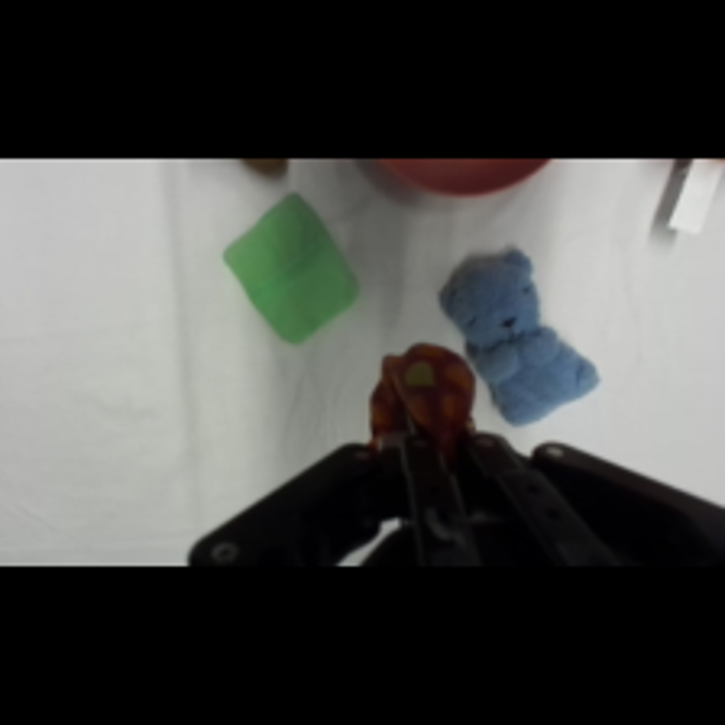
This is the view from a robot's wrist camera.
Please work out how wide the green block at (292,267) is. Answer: 7.6 cm.
